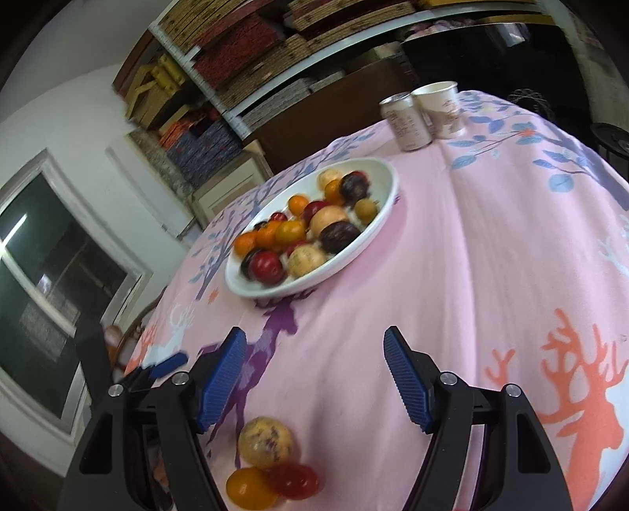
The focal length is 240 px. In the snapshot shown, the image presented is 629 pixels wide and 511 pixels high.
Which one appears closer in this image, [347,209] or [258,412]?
[258,412]

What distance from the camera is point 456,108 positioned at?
0.268 m

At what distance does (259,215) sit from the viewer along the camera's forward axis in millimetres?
406

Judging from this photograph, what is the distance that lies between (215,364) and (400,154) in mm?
388

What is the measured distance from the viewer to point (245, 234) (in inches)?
13.08

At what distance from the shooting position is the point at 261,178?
49.13 inches

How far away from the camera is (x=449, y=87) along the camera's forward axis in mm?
244

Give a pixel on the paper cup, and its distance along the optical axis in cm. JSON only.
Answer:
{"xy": [442, 107], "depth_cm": 27.0}

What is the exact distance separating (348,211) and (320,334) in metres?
0.163

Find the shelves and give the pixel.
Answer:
(251,58)

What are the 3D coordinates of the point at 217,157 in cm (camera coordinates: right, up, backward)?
(-61.9, 63.0, -137.2)

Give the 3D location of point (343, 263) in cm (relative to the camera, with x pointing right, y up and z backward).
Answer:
(2.6, -0.7, -21.6)

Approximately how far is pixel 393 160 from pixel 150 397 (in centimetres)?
40.3

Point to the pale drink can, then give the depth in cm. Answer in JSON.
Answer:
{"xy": [407, 121], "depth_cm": 31.1}

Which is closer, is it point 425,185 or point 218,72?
point 425,185

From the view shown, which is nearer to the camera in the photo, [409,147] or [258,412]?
[258,412]

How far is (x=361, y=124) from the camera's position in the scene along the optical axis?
39.74 inches

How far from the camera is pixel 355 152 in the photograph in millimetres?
458

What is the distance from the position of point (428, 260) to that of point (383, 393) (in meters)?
0.114

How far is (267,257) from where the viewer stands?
264mm
